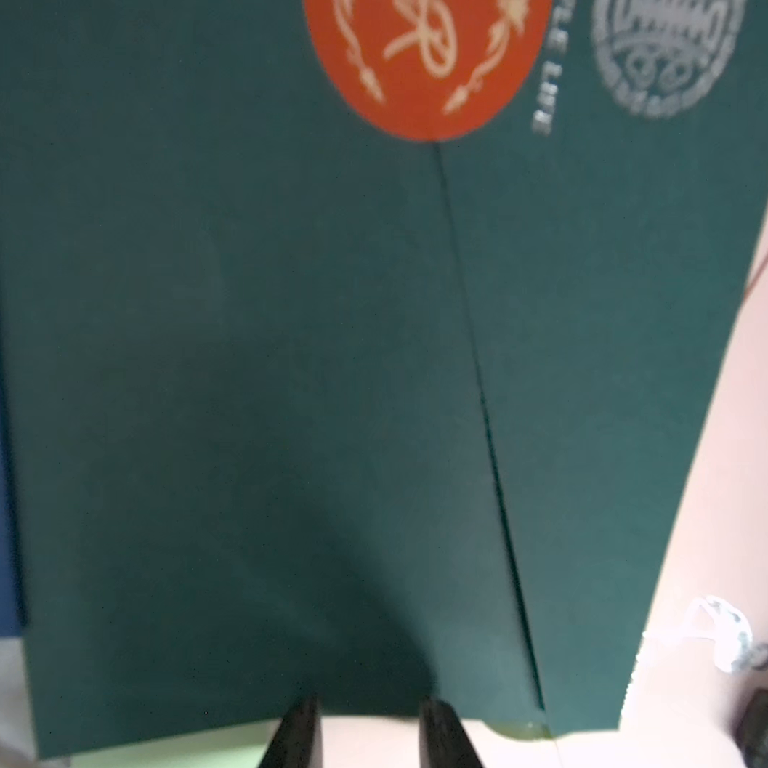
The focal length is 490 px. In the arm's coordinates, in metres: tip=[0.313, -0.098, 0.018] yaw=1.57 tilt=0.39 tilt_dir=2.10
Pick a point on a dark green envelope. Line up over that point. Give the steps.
Dark green envelope: pixel (250, 413)
Going straight down, the gripper lands at: (369, 711)
Offset right in the image ≈ -0.019 m
Offset up in the image ≈ 0.059 m
Image right, in the arm's axes = (cos(yaw), sin(yaw)) = (cos(1.57), sin(1.57)) = (0.001, 1.000)
Image up, in the arm's axes = (-sin(yaw), cos(yaw)) = (-1.000, 0.001)
Move = offset right × image right + offset up × image up = -0.019 × (0.001, 1.000) + 0.059 × (-1.000, 0.001) = (-0.059, -0.019) m
Goal = tip + move = (0.313, -0.098) + (-0.059, -0.019) = (0.254, -0.117) m
Length of the move = √((-0.059)² + (-0.019)²) = 0.062 m
Lined up before moving (within 0.02 m)? 0.062 ≥ 0.02, so no
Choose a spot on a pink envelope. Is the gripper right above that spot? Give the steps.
Pink envelope: pixel (740, 486)
Going straight down, the gripper lands at: (369, 711)
Offset right in the image ≈ 0.085 m
Offset up in the image ≈ 0.037 m
Image right, in the arm's axes = (cos(yaw), sin(yaw)) = (cos(1.57), sin(1.57)) = (0.001, 1.000)
Image up, in the arm's axes = (-sin(yaw), cos(yaw)) = (-1.000, 0.001)
Move = offset right × image right + offset up × image up = 0.085 × (0.001, 1.000) + 0.037 × (-1.000, 0.001) = (-0.037, 0.085) m
Goal = tip + move = (0.313, -0.098) + (-0.037, 0.085) = (0.276, -0.013) m
Length of the move = √((-0.037)² + 0.085²) = 0.093 m
Lined up (within 0.02 m)? 0.093 ≥ 0.02, so no
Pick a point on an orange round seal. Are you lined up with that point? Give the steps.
Orange round seal: pixel (427, 65)
Going straight down, the gripper lands at: (369, 711)
Offset right in the image ≈ 0.008 m
Offset up in the image ≈ 0.105 m
Image right, in the arm's axes = (cos(yaw), sin(yaw)) = (cos(1.57), sin(1.57)) = (0.001, 1.000)
Image up, in the arm's axes = (-sin(yaw), cos(yaw)) = (-1.000, 0.001)
Move = offset right × image right + offset up × image up = 0.008 × (0.001, 1.000) + 0.105 × (-1.000, 0.001) = (-0.105, 0.008) m
Goal = tip + move = (0.313, -0.098) + (-0.105, 0.008) = (0.208, -0.090) m
Length of the move = √((-0.105)² + 0.008²) = 0.105 m
Lined up (within 0.02 m)? 0.105 ≥ 0.02, so no
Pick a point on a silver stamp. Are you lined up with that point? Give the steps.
Silver stamp: pixel (667, 49)
Going straight down, the gripper lands at: (369, 711)
Offset right in the image ≈ 0.048 m
Offset up in the image ≈ 0.110 m
Image right, in the arm's axes = (cos(yaw), sin(yaw)) = (cos(1.57), sin(1.57)) = (0.001, 1.000)
Image up, in the arm's axes = (-sin(yaw), cos(yaw)) = (-1.000, 0.001)
Move = offset right × image right + offset up × image up = 0.048 × (0.001, 1.000) + 0.110 × (-1.000, 0.001) = (-0.110, 0.048) m
Goal = tip + move = (0.313, -0.098) + (-0.110, 0.048) = (0.203, -0.050) m
Length of the move = √((-0.110)² + 0.048²) = 0.120 m
Lined up (within 0.02 m)? 0.120 ≥ 0.02, so no
